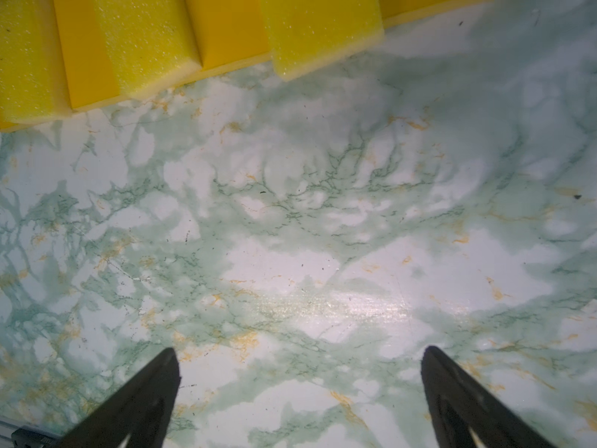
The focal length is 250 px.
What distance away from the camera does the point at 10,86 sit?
223 mm

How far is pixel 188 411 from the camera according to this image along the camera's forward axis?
0.281m

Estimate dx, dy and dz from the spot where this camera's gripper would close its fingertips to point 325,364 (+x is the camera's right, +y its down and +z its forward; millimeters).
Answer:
(26, 67, 129)

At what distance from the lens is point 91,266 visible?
28.3 cm

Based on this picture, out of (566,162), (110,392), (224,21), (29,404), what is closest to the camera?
(566,162)

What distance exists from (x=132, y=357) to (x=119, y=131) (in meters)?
0.237

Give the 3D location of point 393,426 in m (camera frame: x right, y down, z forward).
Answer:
(0.081, 0.161, 0.219)

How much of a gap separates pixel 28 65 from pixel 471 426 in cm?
37.0

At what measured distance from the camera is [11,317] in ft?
1.126

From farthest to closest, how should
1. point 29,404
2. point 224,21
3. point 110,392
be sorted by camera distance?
point 29,404 → point 110,392 → point 224,21

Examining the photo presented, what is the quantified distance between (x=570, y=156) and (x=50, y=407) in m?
0.629

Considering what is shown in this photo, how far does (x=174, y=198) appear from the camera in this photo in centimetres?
23.6

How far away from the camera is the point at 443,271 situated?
18.7 centimetres

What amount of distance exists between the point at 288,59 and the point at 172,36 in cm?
9.1

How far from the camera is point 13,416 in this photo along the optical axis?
0.389 meters

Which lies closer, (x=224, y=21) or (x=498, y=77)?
(x=498, y=77)

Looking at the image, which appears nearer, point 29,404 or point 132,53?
point 132,53

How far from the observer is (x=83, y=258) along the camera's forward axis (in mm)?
283

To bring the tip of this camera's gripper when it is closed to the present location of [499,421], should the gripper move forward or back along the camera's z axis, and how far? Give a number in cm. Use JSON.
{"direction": "back", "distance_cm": 3.4}

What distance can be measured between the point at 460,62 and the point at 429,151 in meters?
0.054

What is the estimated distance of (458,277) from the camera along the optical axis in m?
0.185

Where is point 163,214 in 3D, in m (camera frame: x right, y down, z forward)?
(-0.133, -0.009, 0.243)

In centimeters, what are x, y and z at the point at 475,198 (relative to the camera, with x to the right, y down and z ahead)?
(12.0, -1.6, 17.4)

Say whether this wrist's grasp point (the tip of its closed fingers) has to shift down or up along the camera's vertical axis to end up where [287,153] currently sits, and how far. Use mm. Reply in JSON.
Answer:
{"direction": "up", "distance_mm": 102}

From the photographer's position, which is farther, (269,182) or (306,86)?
(269,182)

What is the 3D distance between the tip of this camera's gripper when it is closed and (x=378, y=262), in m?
0.122

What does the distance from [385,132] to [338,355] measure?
6.84 inches
